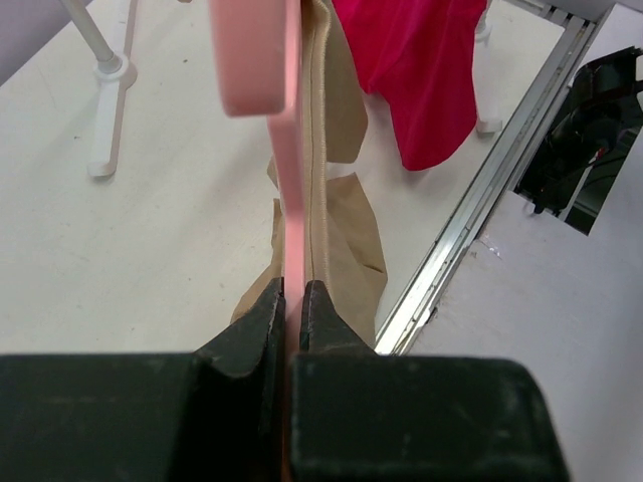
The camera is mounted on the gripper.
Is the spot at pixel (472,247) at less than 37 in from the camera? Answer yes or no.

yes

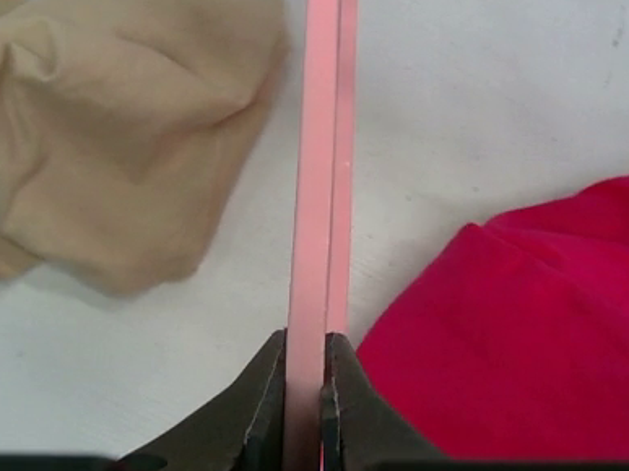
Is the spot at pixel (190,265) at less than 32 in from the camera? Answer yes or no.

yes

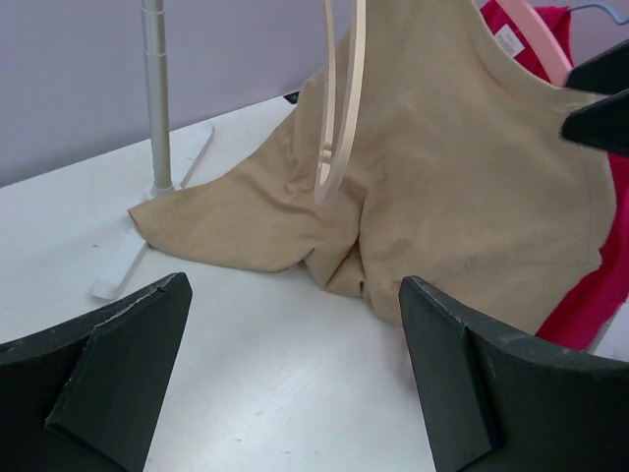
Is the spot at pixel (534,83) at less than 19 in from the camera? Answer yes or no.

yes

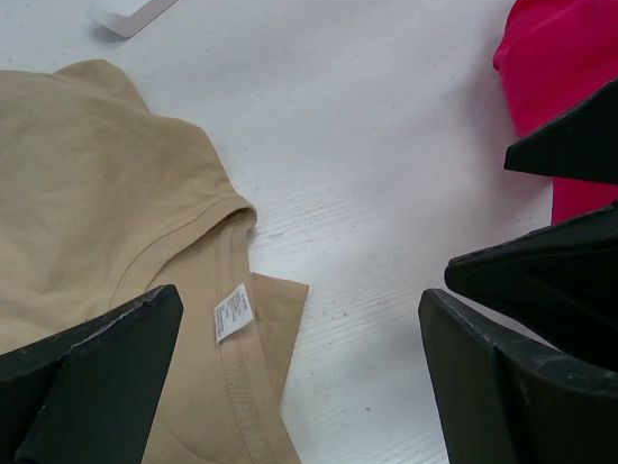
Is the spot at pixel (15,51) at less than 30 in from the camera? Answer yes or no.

yes

